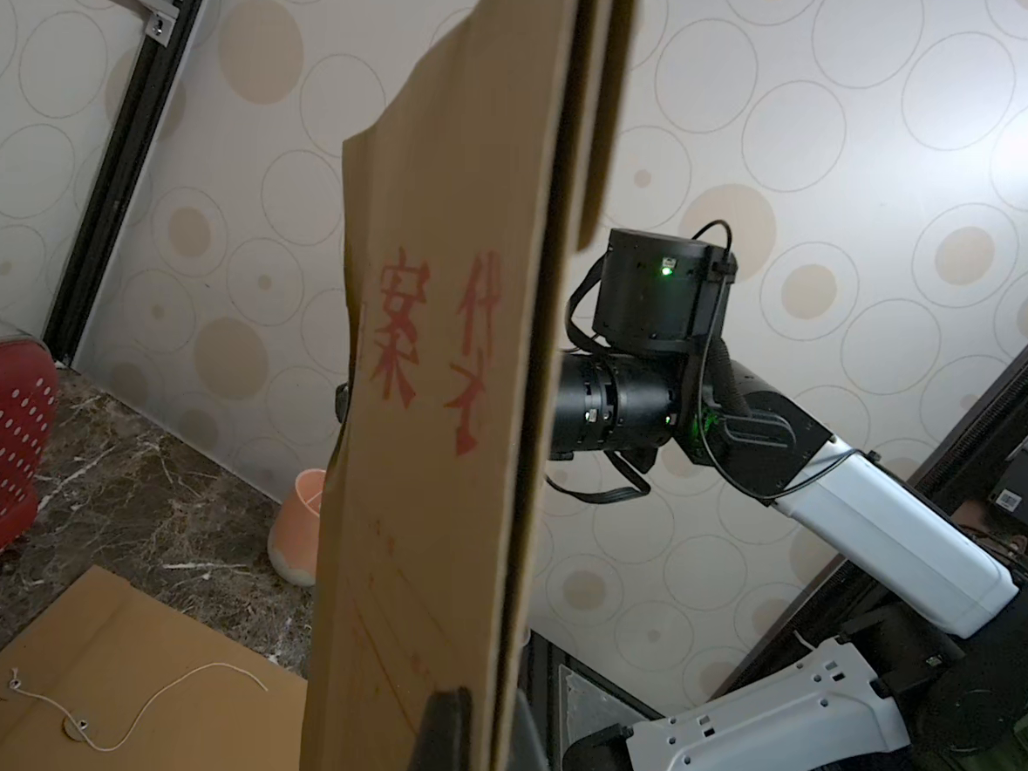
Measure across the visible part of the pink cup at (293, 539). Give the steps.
Actual size: about 11.3 cm
Edge pixels: (289, 582), (300, 473)
Apparent size = sqrt((300 - 289)^2 + (582 - 473)^2) = 110 px
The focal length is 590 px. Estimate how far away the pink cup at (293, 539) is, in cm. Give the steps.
Depth = focal length * actual size / apparent size = 590 * 11.3 / 110 = 60.6 cm
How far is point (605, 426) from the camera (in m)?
0.344
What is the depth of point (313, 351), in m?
0.767
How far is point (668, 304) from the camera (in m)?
0.326
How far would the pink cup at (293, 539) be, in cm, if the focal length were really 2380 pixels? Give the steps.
Depth = focal length * actual size / apparent size = 2380 * 11.3 / 110 = 244.5 cm
